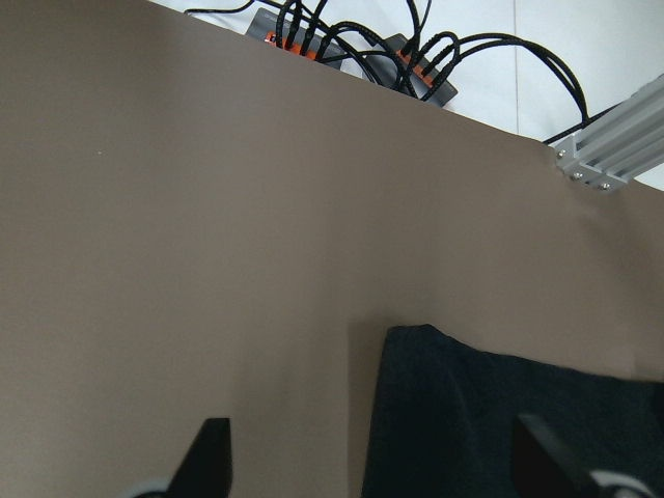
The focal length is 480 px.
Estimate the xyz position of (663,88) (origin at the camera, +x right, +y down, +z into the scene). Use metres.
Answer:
(0.245, -0.120, 0.354)

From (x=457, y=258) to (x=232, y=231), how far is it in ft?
0.56

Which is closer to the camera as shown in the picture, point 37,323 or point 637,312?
point 37,323

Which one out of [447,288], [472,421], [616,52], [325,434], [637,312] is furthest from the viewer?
[616,52]

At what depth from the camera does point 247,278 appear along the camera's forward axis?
312 millimetres

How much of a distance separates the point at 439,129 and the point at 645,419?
282mm

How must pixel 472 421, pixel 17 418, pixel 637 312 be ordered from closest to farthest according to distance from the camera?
pixel 17 418 < pixel 472 421 < pixel 637 312

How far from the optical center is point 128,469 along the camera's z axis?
9.90 inches

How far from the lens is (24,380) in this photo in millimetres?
251

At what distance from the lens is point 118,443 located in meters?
0.25

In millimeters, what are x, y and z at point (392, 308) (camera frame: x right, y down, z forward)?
(42, 41, 340)

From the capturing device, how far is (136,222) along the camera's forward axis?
0.30 meters

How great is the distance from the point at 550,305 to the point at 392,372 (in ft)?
0.52

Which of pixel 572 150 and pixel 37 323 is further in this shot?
pixel 572 150

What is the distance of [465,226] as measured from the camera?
386 mm

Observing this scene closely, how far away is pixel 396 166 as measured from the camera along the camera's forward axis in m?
0.38

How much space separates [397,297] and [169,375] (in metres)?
0.16

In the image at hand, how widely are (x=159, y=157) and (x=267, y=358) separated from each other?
150mm

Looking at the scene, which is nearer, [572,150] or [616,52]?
[572,150]

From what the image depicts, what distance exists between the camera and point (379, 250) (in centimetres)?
35.2

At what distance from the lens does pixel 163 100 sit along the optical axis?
333 millimetres

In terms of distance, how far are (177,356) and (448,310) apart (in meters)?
0.19

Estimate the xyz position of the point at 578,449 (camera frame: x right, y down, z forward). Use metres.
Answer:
(0.176, 0.142, 0.345)
